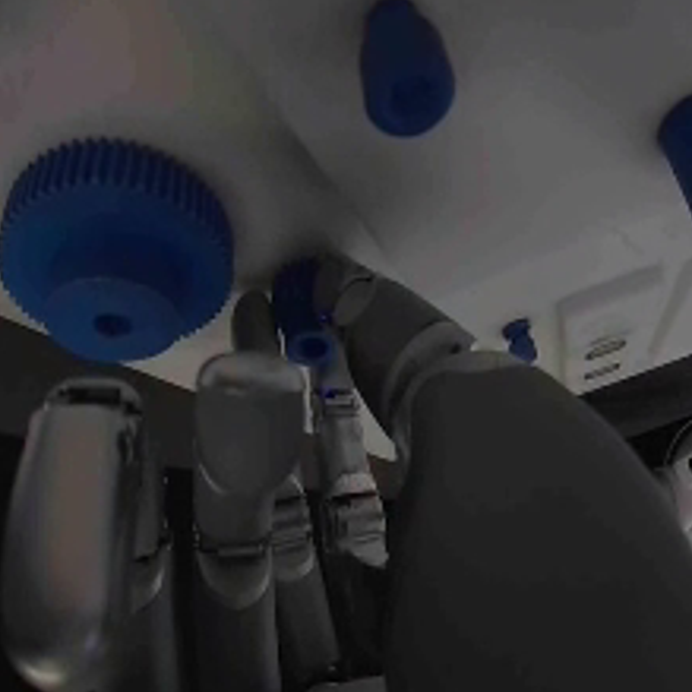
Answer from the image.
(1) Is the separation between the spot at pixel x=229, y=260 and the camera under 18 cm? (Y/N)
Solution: Y
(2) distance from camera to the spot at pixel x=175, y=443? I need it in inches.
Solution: 10.2 in
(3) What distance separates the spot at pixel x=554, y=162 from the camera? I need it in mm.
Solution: 88 mm
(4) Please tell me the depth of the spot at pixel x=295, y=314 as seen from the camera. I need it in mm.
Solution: 128 mm
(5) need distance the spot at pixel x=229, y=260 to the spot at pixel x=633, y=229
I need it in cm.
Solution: 13.9 cm
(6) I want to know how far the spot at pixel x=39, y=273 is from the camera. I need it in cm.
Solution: 8.9 cm
